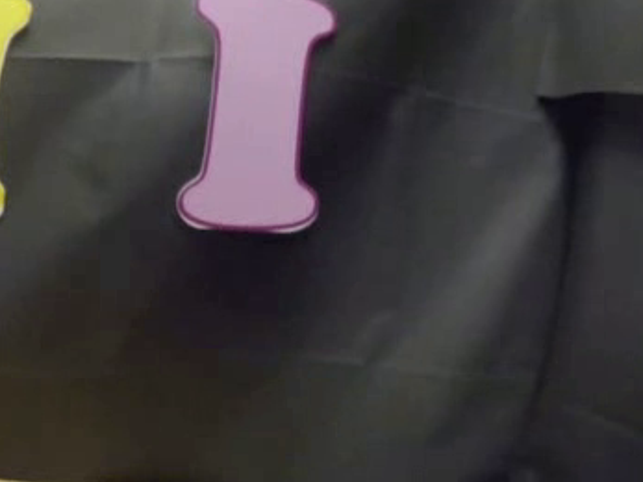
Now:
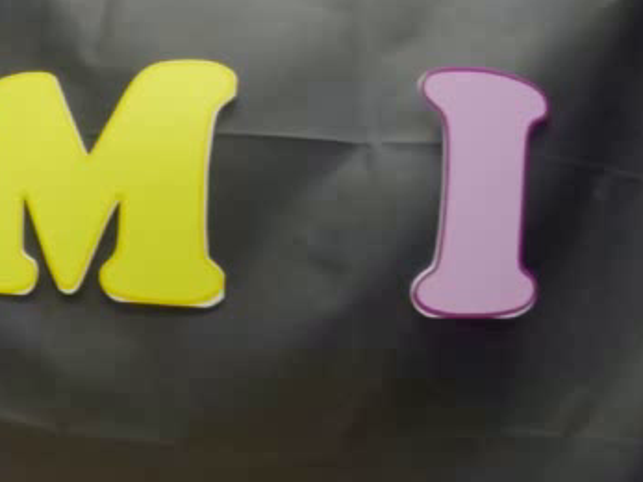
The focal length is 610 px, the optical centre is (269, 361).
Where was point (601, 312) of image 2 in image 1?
[405, 235]
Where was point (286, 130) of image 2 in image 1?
[72, 52]
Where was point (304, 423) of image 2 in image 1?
[90, 342]
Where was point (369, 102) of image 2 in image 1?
[152, 24]
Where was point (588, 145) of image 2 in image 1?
[384, 63]
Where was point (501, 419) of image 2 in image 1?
[291, 341]
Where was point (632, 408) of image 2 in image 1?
[440, 335]
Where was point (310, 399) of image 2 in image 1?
[94, 318]
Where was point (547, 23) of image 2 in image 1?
out of view
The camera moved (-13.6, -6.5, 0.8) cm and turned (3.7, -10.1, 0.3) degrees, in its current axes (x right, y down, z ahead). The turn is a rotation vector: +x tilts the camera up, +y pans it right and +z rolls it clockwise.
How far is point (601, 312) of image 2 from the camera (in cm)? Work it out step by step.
Same point in image 1: (405, 235)
Lens distortion: too large to triangulate
Depth: about 70.7 cm
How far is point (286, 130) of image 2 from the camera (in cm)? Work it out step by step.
Same point in image 1: (72, 52)
Lens distortion: too large to triangulate
Depth: about 68.0 cm
